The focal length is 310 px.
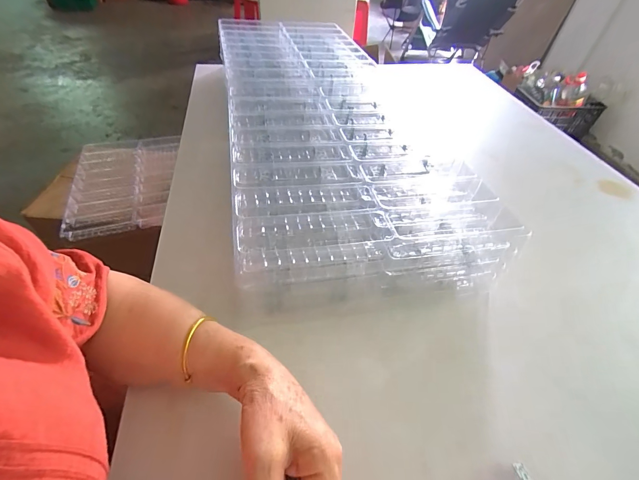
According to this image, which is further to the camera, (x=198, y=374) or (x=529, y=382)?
(x=529, y=382)

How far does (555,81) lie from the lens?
73.82 inches

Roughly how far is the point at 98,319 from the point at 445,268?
395 millimetres

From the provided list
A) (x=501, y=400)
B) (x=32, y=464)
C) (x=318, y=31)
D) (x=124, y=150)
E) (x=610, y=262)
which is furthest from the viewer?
(x=124, y=150)

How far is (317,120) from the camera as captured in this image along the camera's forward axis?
574 mm

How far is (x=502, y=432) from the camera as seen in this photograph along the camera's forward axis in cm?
32.0

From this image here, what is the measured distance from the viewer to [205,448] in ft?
1.024

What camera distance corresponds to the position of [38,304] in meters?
0.209

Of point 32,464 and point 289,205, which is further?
point 289,205

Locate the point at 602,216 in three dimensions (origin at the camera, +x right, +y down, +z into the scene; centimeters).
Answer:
(50.0, -4.1, 55.6)

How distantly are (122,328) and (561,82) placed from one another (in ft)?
7.939

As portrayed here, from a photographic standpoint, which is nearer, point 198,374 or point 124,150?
point 198,374

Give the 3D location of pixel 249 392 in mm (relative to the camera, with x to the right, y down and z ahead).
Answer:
(-56, 121, 251)

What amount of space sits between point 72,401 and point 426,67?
3.664 feet

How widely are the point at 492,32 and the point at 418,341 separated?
245.5 centimetres

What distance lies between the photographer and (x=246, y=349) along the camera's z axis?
28.2cm

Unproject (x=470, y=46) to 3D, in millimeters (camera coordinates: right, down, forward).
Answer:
(1088, -1387, 2257)

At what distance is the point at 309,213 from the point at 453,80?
787 mm

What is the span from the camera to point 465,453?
306mm

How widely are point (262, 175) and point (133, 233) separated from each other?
55.3cm

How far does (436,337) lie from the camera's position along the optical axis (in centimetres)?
38.3

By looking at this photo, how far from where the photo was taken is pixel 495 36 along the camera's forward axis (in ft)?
6.843

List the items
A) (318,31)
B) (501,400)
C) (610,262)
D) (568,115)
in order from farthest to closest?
(568,115) > (318,31) > (610,262) > (501,400)
